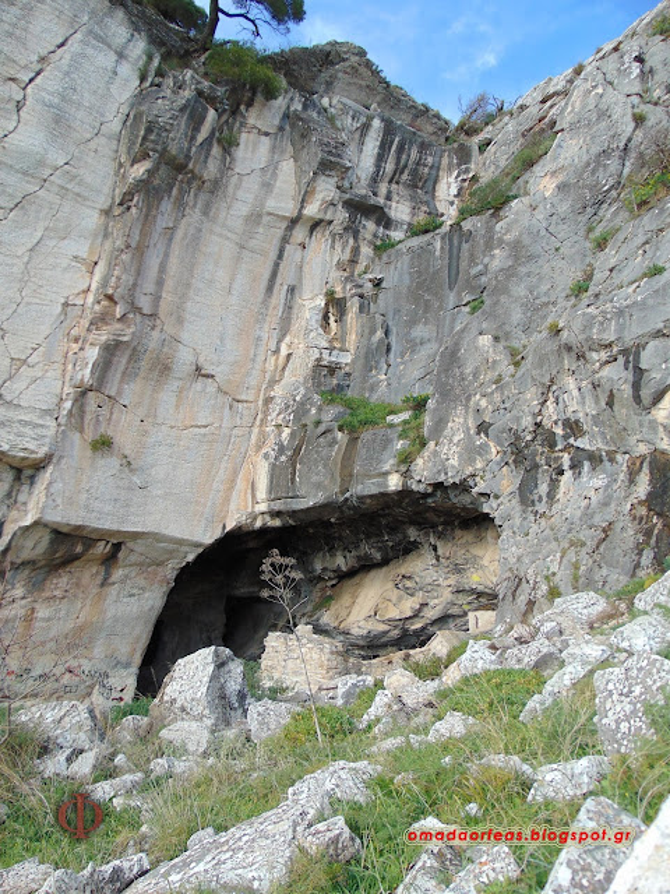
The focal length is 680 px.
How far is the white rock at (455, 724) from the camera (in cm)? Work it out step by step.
Edges: (433, 743), (466, 715)
Physical size ≈ 28.4 cm
Apparent size = √((466 - 433)² + (743 - 715)²) = 43 px
Distance from the camera = focal length × physical size / apparent size = 680 × 28.4 / 43 = 449.1 cm
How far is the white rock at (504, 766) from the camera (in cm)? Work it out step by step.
Edges: (473, 762), (535, 777)
Physical size ≈ 31.1 cm
Apparent size = √((535 - 473)² + (777 - 762)²) = 64 px
Distance from the camera = focal length × physical size / apparent size = 680 × 31.1 / 64 = 330.4 cm
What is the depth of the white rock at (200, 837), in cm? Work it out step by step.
Edges: (186, 846), (215, 831)
Physical size ≈ 20.1 cm
Apparent size = √((215 - 186)² + (846 - 831)²) = 33 px
Distance from the camera = focal length × physical size / apparent size = 680 × 20.1 / 33 = 414.2 cm
